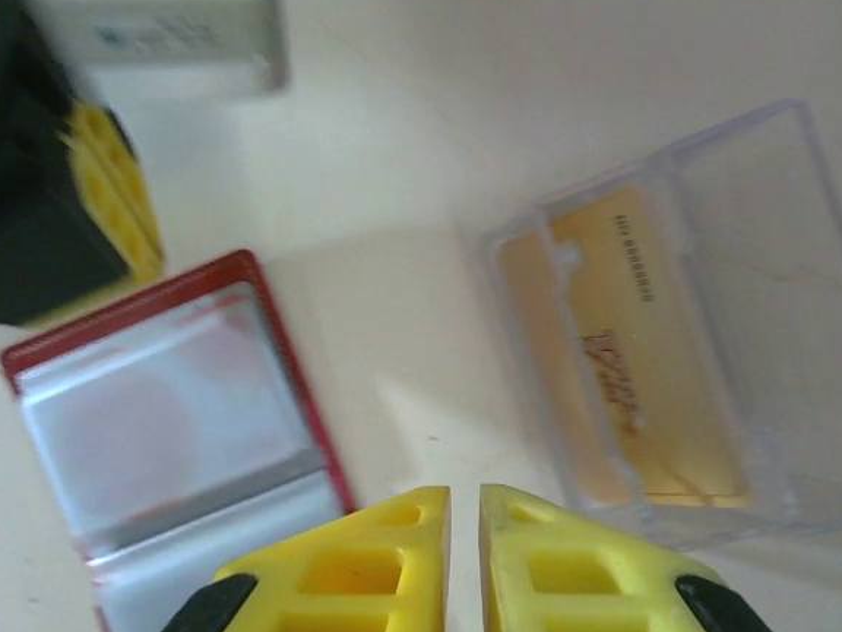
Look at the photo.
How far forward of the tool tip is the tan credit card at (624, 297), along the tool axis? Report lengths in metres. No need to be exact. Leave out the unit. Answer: 0.08
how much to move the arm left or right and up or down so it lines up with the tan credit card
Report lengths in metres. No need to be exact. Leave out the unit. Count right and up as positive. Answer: [0.05, 0.00]
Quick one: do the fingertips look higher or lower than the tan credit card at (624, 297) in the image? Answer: lower
